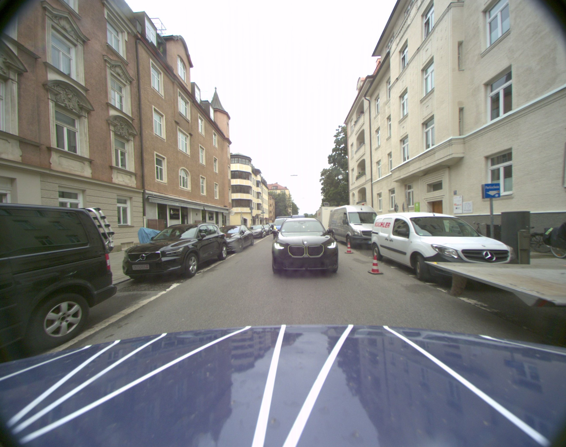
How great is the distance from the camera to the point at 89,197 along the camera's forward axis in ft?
31.7

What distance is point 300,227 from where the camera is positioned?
23.7ft

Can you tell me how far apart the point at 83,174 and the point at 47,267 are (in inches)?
387

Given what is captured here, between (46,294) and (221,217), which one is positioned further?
(221,217)

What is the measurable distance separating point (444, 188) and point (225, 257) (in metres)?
13.6

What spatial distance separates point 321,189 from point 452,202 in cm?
3633

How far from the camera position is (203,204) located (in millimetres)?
21536

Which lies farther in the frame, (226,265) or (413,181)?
(413,181)

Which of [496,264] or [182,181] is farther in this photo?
[182,181]

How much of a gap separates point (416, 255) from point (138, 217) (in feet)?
48.7

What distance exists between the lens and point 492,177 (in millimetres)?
9657

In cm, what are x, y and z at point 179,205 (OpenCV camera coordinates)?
(-886, -168, 1679)

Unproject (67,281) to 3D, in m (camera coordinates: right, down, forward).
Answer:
(-3.03, 0.78, 2.78)

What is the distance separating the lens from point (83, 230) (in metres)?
3.22

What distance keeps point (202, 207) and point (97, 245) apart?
1830 cm

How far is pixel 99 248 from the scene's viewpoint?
3488 mm

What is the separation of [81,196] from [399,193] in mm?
21693

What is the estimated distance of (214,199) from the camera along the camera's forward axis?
25.0 m

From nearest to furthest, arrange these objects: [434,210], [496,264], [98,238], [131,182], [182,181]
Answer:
[98,238] < [496,264] < [131,182] < [434,210] < [182,181]

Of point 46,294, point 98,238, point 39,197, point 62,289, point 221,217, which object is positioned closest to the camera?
point 46,294

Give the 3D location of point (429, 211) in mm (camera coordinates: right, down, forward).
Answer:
(10273, -1024, 14070)

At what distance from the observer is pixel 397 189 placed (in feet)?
59.6

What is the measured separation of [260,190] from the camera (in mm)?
56304
